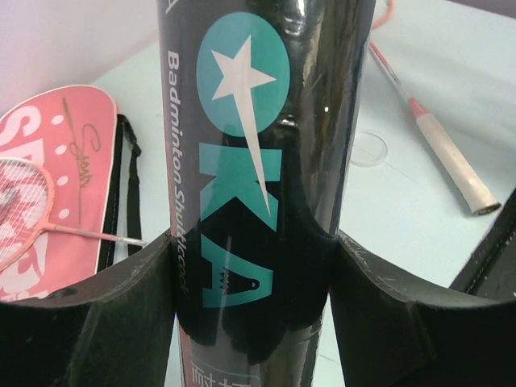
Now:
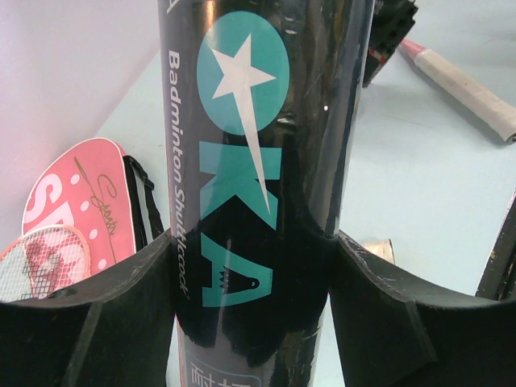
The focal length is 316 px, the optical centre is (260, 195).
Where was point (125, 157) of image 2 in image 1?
[119, 115]
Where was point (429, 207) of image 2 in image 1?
[396, 250]
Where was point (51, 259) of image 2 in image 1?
[6, 192]
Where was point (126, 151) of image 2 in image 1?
[122, 109]
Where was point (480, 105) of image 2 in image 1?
[461, 176]
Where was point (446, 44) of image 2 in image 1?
[445, 115]
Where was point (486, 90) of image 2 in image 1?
[469, 165]
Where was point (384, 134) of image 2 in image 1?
[374, 174]
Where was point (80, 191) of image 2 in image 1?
[59, 133]
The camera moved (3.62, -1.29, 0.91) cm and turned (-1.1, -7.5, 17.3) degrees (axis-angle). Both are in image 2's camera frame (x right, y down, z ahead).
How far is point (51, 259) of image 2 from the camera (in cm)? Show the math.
Match in image 1: (6, 192)
Lens distortion: small
Corrected for the turn = (6, 192) rotated by (1.1, 7.5, -17.3) degrees = (76, 250)
Disparity in x = 76 - 51 = 25 px
Pixels from centre = 76 - 260 = -184 px
Depth = (focal length * move right - pixels from centre * move ahead) / disparity = (316 * 3.62 - (-184) * 0.91) / 25 = (1143.92 - (-167.44)) / 25 = 1311.36 / 25 = 52.5 cm
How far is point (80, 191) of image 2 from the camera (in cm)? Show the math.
Match in image 1: (59, 133)
Lens distortion: small
Corrected for the turn = (59, 133) rotated by (1.1, 7.5, -17.3) degrees = (103, 184)
Disparity in x = 103 - 80 = 23 px
Pixels from centre = 103 - 260 = -157 px
Depth = (focal length * move right - pixels from centre * move ahead) / disparity = (316 * 3.62 - (-157) * 0.91) / 23 = (1143.92 - (-142.87)) / 23 = 1286.79 / 23 = 55.9 cm
